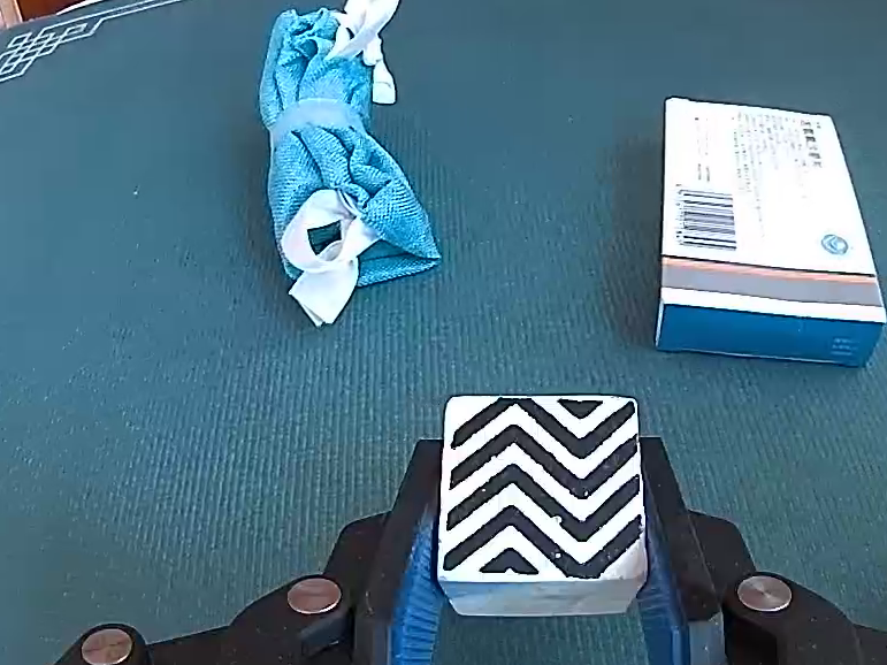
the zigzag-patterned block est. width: 1.2 inches
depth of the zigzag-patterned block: 4.0 inches
